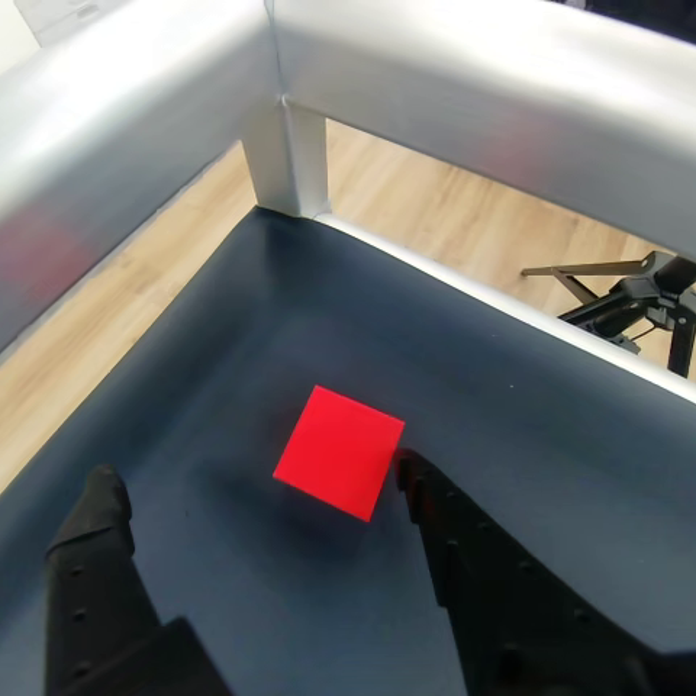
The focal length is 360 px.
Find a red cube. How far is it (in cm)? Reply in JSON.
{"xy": [338, 451], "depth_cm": 11.5}
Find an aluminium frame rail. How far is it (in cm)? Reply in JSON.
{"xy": [458, 74], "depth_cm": 8.5}
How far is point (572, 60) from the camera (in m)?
0.076
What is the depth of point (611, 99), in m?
0.075
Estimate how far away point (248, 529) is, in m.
0.121
